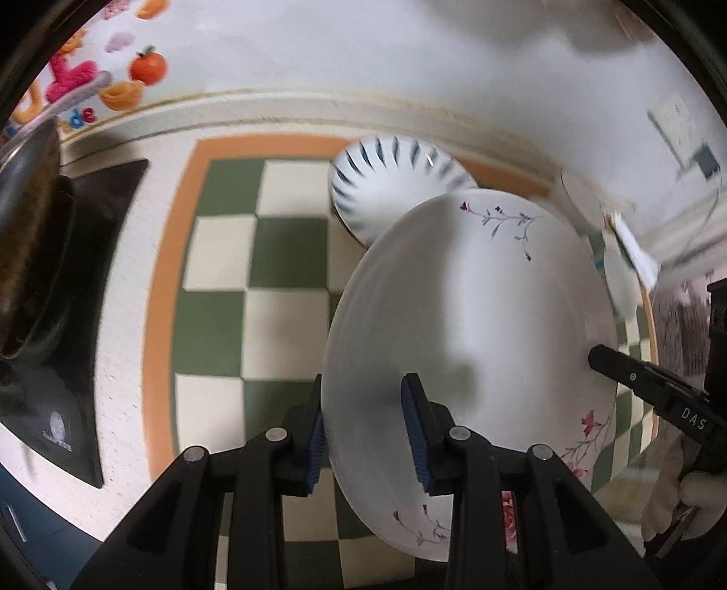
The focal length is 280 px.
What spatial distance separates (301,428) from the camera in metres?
0.082

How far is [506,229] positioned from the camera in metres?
0.143

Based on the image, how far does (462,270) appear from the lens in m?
0.146

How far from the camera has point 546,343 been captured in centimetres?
15.9

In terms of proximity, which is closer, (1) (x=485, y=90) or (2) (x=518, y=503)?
(2) (x=518, y=503)

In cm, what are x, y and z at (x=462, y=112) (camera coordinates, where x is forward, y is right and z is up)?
(29.9, 13.2, 27.0)

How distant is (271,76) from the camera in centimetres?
23.3

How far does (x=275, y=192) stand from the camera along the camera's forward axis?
262 mm

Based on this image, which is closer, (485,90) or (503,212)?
(503,212)

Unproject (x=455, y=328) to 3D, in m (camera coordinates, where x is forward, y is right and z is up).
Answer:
(0.148, 0.049, -0.011)

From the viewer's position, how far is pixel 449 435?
3.03 inches

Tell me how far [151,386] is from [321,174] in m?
0.279

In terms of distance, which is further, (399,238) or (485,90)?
(485,90)

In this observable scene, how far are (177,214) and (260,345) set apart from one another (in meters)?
0.171

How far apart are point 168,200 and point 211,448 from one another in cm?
26.0

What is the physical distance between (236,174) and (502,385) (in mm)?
319

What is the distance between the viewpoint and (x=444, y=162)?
0.295m

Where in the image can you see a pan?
(27,254)
